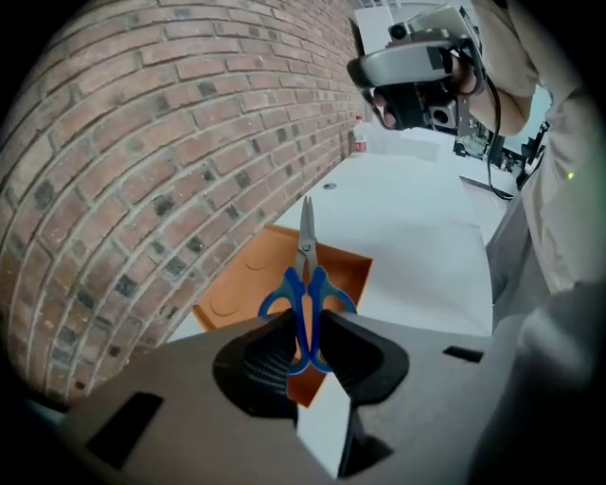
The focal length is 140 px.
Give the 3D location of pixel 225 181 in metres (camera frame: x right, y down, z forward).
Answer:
(-0.190, -0.147, 0.307)

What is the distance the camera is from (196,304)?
227 millimetres

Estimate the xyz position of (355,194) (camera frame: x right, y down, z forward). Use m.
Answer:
(0.185, -0.171, 0.485)

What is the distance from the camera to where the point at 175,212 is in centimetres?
23.2

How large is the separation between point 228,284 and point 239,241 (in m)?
0.17

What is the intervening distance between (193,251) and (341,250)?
12.91 inches

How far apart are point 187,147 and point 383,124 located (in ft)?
1.11

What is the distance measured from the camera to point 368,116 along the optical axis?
2.938 ft

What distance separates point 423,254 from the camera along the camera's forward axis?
27.5cm

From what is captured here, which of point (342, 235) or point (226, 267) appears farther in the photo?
point (342, 235)

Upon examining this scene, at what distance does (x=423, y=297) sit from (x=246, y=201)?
1.556 ft

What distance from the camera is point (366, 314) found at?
0.23 meters

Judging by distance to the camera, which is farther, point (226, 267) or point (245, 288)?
point (226, 267)

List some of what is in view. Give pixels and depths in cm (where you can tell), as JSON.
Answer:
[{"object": "scissors", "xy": [305, 279]}, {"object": "container", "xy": [240, 283], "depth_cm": 24.4}]

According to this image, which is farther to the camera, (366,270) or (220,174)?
(220,174)

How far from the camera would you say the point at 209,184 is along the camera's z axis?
27.6cm

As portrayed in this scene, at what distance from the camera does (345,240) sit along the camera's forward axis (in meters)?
0.36

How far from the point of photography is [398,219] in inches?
14.34
